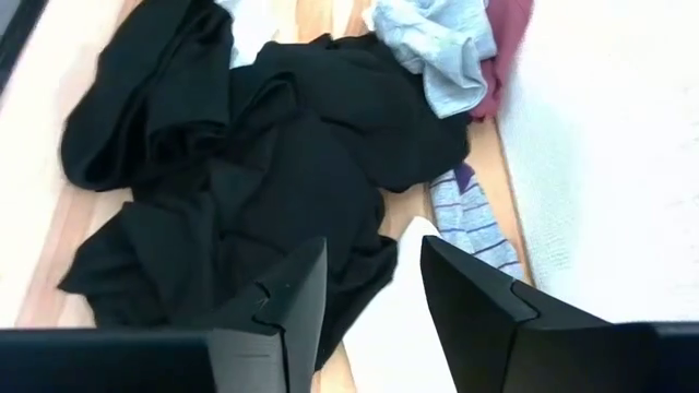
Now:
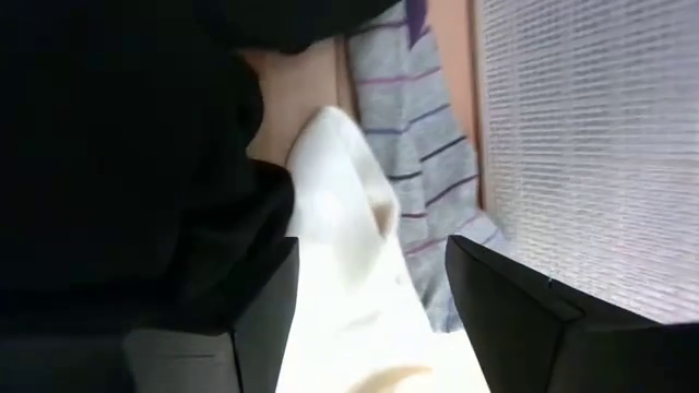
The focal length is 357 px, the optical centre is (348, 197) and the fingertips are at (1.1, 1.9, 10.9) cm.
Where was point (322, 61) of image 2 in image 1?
[417, 200]
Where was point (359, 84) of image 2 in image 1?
[435, 208]
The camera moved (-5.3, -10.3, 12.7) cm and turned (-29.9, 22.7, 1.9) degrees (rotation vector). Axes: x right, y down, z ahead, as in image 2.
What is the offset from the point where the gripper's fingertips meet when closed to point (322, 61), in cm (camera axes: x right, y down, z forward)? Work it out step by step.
Same point in image 1: (417, 200)
Lens distortion: small
Corrected for the turn = (417, 200) rotated by (29.9, -22.7, -1.9) degrees = (266, -8)
Shift in y = -8 − 61 = -69 px
Pixels from centre = -8 − 197 = -205 px
Depth = (focal length × move down − pixels from centre × move ahead) ÷ shift = (357 × (-10.3) − (-205) × 12.7) ÷ (-69) = (-3677.1 − (-2603.5)) ÷ (-69) = -1073.6 ÷ (-69) = 15.6 cm
Right of the camera = (x − centre x) × depth ÷ focal length = (322 − 348) × 15.6 ÷ 357 = -1.1 cm
Down from the camera = (y − centre y) × depth ÷ focal length = (61 − 197) × 15.6 ÷ 357 = -5.9 cm
From the fingertips = (right, down, depth) − fingertips = (-1.1, -5.9, 15.6) − (1.1, 1.9, 10.9) = (-2.2, -7.8, 4.7) cm
Between the fingers? no
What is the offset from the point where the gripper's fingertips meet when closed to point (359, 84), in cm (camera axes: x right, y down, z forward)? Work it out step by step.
Same point in image 1: (435, 208)
Lens distortion: small
Corrected for the turn = (435, 208) rotated by (29.9, -22.7, -1.9) degrees = (287, 4)
Shift in y = 4 − 84 = -80 px
Pixels from centre = 4 − 197 = -193 px
Depth = (focal length × move down − pixels from centre × move ahead) ÷ shift = (357 × (-10.3) − (-193) × 12.7) ÷ (-80) = (-3677.1 − (-2451.1)) ÷ (-80) = -1226 ÷ (-80) = 15.3 cm
Right of the camera = (x − centre x) × depth ÷ focal length = (359 − 348) × 15.3 ÷ 357 = 0.5 cm
Down from the camera = (y − centre y) × depth ÷ focal length = (84 − 197) × 15.3 ÷ 357 = -4.8 cm
From the fingertips = (right, down, depth) − fingertips = (0.5, -4.8, 15.3) − (1.1, 1.9, 10.9) = (-0.6, -6.7, 4.4) cm
Between the fingers? no
